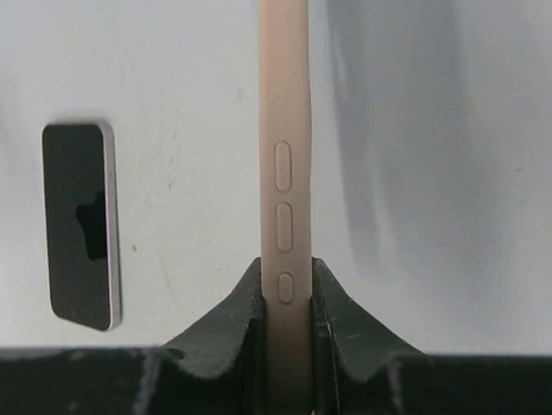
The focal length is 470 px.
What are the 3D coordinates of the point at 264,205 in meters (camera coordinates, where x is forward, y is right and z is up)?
(0.114, -0.003, 0.001)

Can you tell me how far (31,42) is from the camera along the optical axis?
34.4cm

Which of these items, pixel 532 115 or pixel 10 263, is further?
pixel 10 263

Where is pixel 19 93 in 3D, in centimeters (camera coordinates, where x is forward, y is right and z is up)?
(36.1, -19.6, 8.7)

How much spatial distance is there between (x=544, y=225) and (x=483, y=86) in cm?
6.0

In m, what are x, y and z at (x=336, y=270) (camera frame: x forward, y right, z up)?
(0.232, 0.031, -0.032)

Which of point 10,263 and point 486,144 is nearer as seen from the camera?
point 486,144

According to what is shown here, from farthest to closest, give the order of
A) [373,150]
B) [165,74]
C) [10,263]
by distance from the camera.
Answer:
[10,263] > [165,74] > [373,150]

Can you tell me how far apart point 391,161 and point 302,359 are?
124mm

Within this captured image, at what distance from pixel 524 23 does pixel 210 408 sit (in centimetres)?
18.5

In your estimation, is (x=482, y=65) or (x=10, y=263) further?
(x=10, y=263)

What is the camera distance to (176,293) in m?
0.29

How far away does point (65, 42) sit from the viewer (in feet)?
1.06

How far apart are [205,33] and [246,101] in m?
0.05

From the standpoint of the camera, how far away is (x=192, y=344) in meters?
0.08

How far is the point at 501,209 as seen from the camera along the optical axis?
0.610ft

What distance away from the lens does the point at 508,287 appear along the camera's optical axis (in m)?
0.19

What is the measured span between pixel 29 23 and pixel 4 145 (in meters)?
0.10

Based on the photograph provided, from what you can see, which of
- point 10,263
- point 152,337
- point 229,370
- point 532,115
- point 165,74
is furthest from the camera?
point 10,263

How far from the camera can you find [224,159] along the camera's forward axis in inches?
10.29

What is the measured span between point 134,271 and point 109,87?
12.2cm

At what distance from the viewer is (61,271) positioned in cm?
35.1

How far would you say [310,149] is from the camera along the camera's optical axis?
11.5 cm
